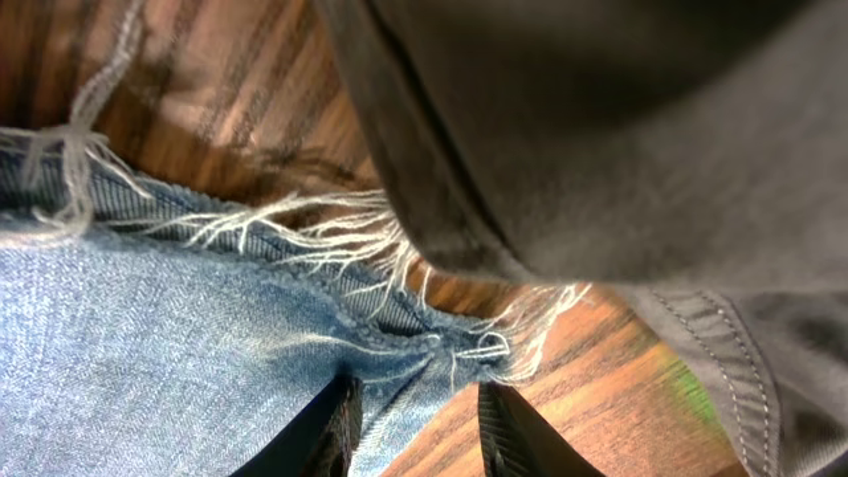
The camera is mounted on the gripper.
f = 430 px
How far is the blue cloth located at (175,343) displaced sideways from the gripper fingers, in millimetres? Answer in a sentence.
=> The lateral move that lines the hand up with the blue cloth located at (175,343) is 45 mm to the left.
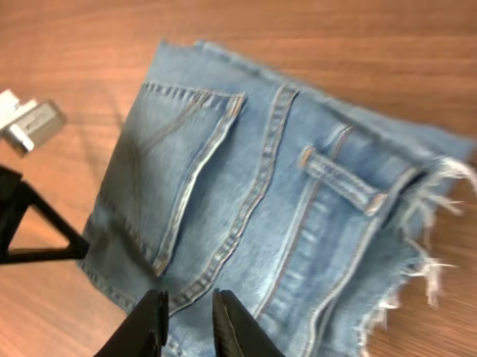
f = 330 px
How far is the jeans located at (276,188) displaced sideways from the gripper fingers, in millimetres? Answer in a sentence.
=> The lateral move that lines the hand up with the jeans located at (276,188) is 60 mm to the right.
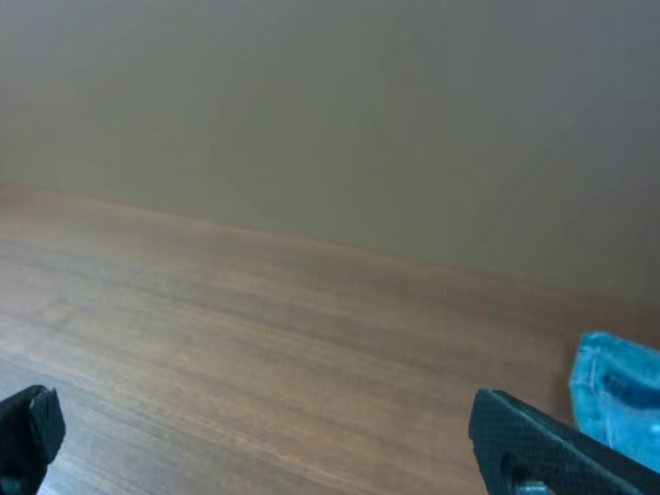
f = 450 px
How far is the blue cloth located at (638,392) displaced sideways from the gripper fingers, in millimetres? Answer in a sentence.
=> The lateral move that lines the hand up with the blue cloth located at (638,392) is 299 mm to the right.
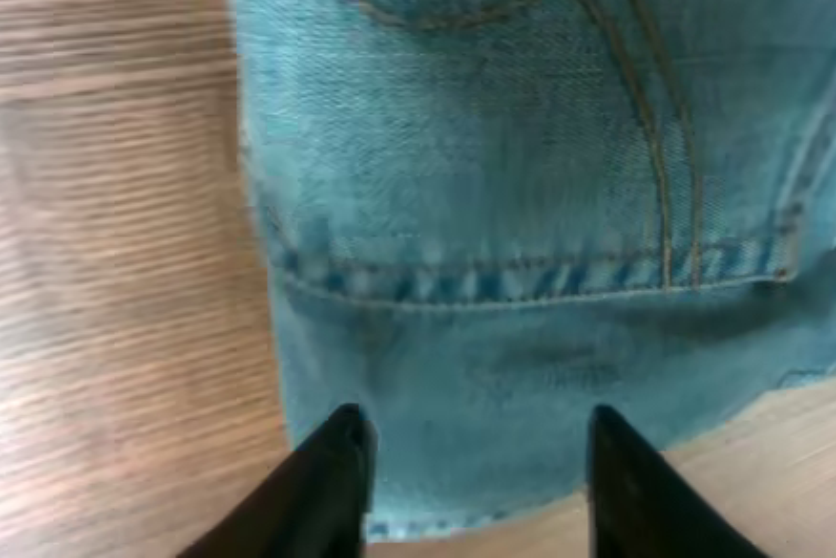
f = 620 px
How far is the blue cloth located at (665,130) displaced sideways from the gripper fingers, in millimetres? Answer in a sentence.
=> The lateral move that lines the hand up with the blue cloth located at (665,130) is 48 mm to the right.
